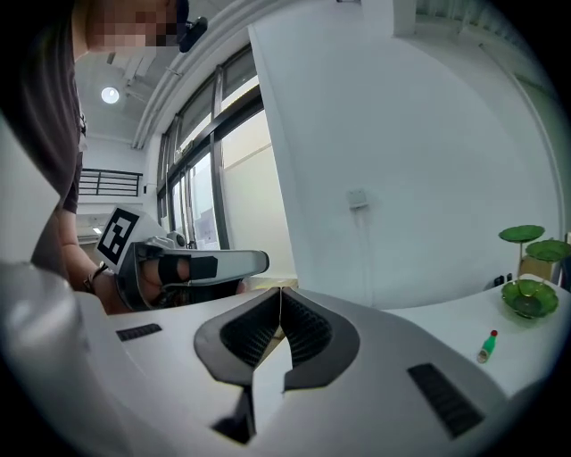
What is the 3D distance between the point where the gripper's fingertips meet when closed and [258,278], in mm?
1340

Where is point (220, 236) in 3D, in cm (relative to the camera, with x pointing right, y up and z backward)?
(-70.2, -13.9, -145.3)

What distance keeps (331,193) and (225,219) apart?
1.25 metres

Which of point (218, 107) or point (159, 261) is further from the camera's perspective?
point (218, 107)

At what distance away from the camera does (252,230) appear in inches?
51.95

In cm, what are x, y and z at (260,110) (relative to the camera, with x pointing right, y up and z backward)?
(-24.4, 130.4, -126.0)

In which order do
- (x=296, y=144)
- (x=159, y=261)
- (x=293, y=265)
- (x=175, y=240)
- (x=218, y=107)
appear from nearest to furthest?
(x=159, y=261)
(x=175, y=240)
(x=296, y=144)
(x=293, y=265)
(x=218, y=107)

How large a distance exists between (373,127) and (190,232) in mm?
2356

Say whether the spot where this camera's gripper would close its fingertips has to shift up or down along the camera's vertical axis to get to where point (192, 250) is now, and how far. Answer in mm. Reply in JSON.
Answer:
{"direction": "up", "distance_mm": 29}

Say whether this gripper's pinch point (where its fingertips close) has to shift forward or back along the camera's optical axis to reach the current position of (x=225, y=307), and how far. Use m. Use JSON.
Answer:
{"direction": "back", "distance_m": 0.036}

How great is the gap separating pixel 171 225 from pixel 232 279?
305.1 centimetres

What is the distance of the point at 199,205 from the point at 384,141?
210.7 centimetres

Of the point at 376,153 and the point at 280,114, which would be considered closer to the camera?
the point at 376,153

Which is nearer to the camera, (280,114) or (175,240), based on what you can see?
(175,240)

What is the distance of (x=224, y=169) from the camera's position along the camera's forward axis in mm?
1524

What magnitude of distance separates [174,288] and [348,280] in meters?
0.70

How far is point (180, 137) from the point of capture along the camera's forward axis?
2.47 m

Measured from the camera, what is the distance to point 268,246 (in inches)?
48.58

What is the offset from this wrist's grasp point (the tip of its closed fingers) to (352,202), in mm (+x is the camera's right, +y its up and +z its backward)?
(333, 154, -468)

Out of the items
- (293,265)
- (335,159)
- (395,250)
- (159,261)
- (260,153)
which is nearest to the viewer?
(159,261)

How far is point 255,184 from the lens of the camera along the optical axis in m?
1.28

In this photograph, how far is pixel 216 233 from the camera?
1.55m

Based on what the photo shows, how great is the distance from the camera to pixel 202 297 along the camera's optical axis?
125 mm

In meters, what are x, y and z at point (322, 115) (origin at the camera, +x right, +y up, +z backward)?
(0.229, 0.617, -0.626)

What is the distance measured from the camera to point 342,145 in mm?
595

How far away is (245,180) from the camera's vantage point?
134.5cm

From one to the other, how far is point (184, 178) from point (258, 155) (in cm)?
159.9
